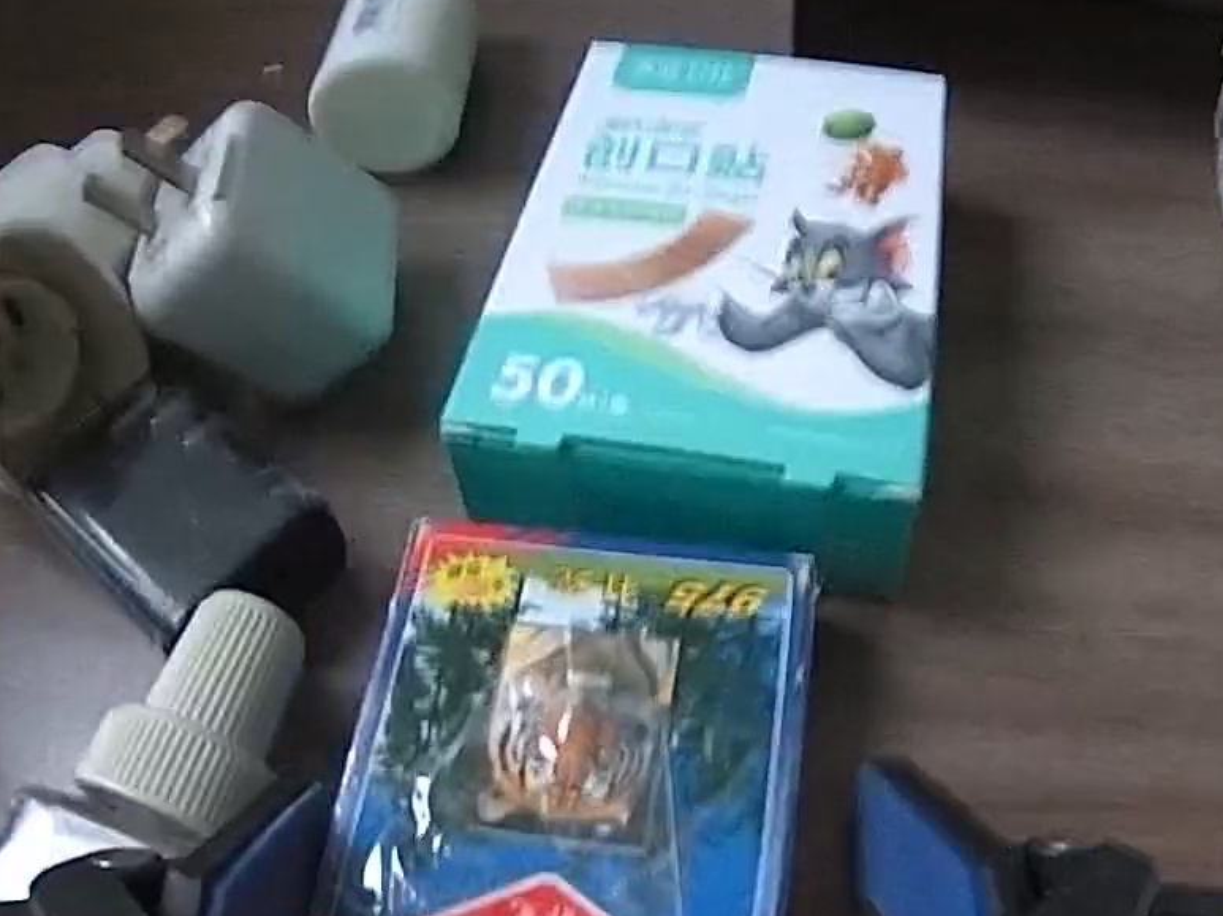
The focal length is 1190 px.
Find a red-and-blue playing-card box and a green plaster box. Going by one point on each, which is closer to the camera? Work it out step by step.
Red-and-blue playing-card box: pixel (567, 798), depth ≈ 14.9 cm
Green plaster box: pixel (709, 307), depth ≈ 17.9 cm
Compare the depths: 14.9 < 17.9
Answer: red-and-blue playing-card box
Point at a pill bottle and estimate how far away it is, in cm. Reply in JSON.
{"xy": [401, 54], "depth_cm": 22.9}
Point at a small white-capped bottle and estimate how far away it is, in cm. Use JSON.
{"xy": [195, 726], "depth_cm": 15.2}
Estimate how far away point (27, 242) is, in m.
0.17
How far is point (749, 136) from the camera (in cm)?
20.1
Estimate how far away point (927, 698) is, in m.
0.17
